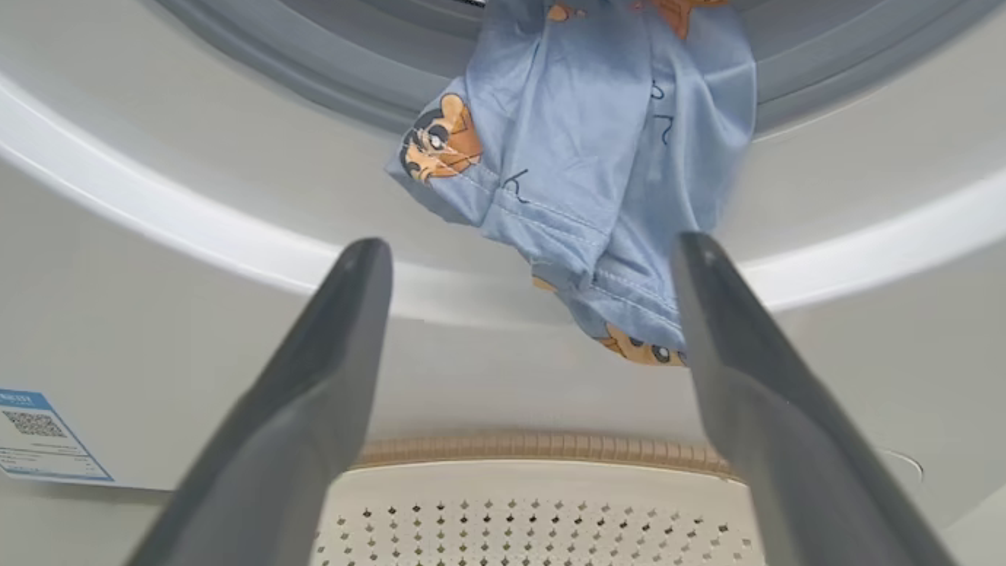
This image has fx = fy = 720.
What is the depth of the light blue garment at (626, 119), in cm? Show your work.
Real span ≈ 10.1 cm
Edge pixels: (471, 60), (738, 162)
Span in the image = sqrt((738 - 471)^2 + (162 - 60)^2) = 286 px
Depth = focal length * real span / span in the image = 720 * 10.1 / 286 = 25.4 cm
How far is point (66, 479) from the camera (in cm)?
38.8
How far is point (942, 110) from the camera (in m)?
0.236
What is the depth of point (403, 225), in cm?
28.5
